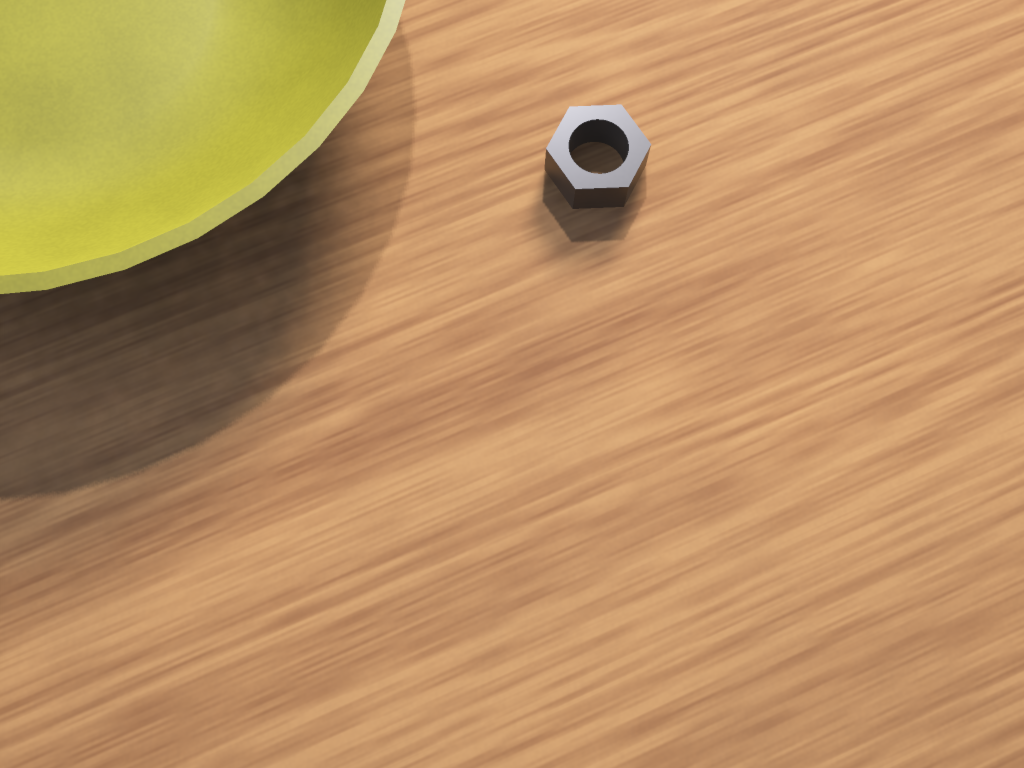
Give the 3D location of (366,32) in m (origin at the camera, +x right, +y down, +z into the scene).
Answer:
(-0.024, -0.058, 0.215)

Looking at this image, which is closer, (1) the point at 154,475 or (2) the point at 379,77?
(1) the point at 154,475

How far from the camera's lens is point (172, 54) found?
0.24 m

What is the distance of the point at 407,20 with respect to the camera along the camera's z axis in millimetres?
245

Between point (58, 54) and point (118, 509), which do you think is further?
point (58, 54)

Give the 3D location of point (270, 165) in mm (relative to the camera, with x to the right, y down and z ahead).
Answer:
(-38, -34, 203)

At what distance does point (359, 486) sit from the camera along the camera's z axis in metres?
0.22

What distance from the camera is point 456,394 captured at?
223mm

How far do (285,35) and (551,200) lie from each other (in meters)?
0.06

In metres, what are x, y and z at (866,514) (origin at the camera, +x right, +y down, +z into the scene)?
(0.059, 0.022, 0.218)

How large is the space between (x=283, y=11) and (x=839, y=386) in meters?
0.12

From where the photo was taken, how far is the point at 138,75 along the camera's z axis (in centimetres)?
23.6

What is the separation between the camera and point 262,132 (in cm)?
22.3

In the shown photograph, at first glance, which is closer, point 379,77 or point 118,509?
point 118,509

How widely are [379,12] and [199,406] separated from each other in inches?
2.85

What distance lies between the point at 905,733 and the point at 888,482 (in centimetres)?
4.1

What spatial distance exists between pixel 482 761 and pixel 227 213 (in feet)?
0.31

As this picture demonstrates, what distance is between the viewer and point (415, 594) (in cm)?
21.3

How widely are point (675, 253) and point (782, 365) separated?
27mm

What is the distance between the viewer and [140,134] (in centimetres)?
23.2

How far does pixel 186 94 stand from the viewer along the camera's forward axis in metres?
0.23
